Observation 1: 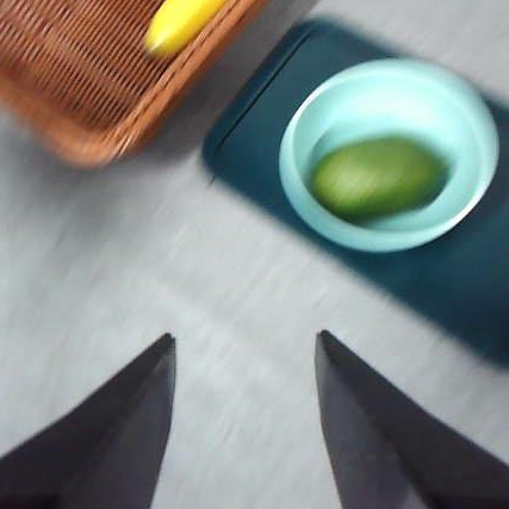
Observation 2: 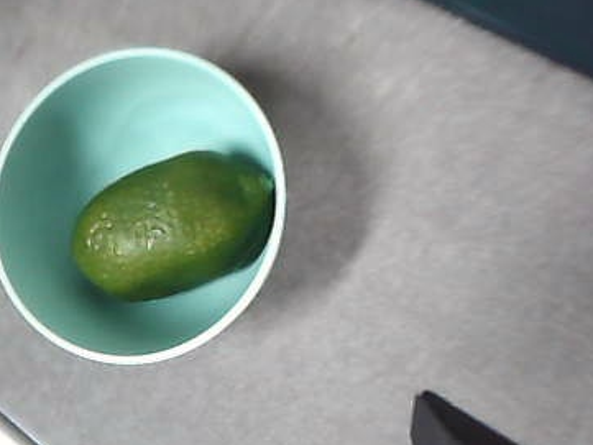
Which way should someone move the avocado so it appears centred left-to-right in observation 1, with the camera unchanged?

left

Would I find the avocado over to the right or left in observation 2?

left

